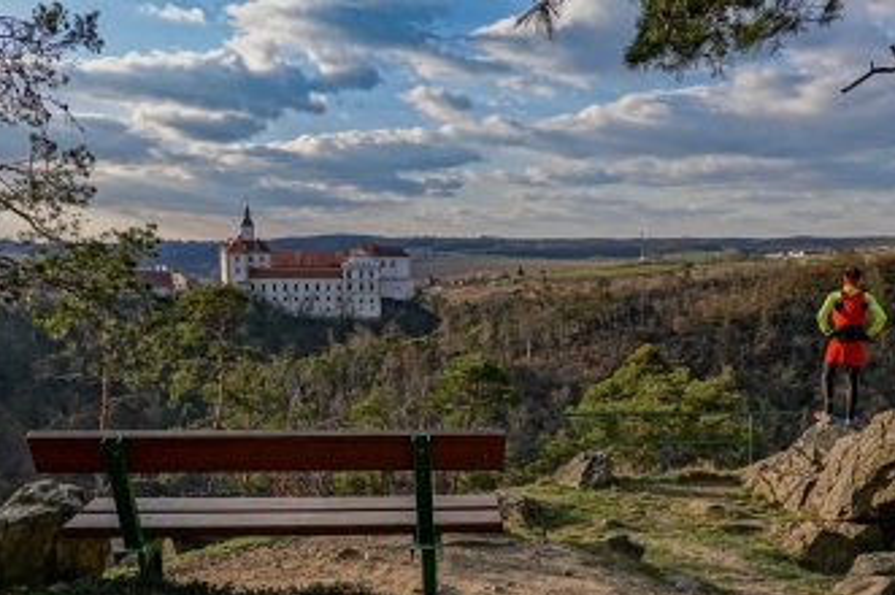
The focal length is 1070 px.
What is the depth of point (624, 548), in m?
7.836
